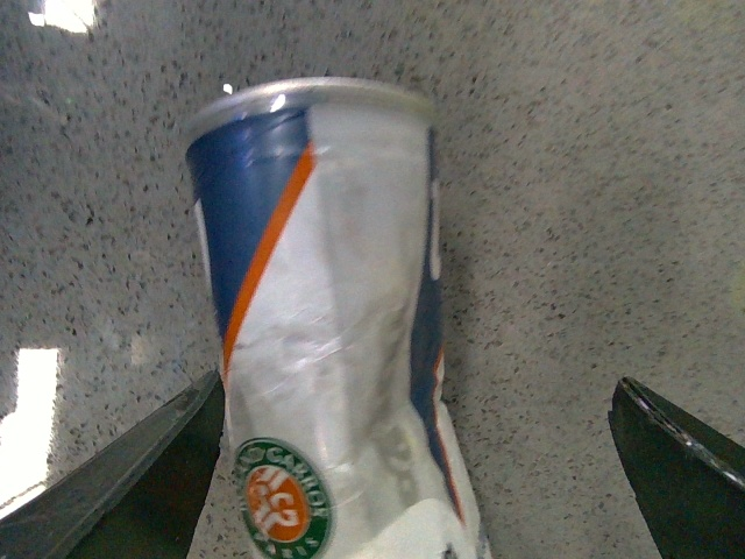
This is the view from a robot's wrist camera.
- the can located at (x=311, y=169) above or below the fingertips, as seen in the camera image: above
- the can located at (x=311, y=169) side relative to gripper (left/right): left
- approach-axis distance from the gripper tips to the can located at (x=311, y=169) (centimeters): 2
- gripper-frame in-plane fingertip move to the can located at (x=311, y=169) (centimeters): 2 left, then 4 up
